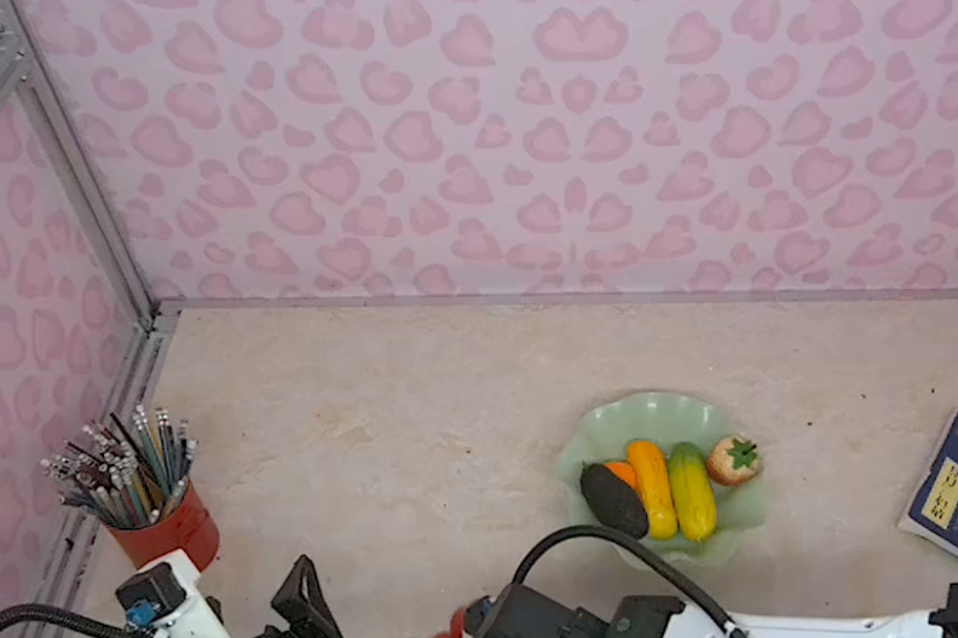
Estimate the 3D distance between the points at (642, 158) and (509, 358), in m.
0.30
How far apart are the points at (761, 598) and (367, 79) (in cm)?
71.7
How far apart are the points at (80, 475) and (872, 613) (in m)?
0.80
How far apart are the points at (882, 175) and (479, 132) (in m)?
0.50
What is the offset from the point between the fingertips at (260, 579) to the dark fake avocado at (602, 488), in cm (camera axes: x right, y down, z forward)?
29.9, -4.3, 25.4
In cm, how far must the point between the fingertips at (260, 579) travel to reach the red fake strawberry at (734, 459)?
49.9
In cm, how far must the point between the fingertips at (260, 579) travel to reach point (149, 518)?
21.4
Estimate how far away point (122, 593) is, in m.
0.60
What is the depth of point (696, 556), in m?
0.94
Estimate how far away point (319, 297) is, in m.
1.26
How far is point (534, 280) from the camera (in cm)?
125.0
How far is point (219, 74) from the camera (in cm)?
101.4
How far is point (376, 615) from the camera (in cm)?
95.2
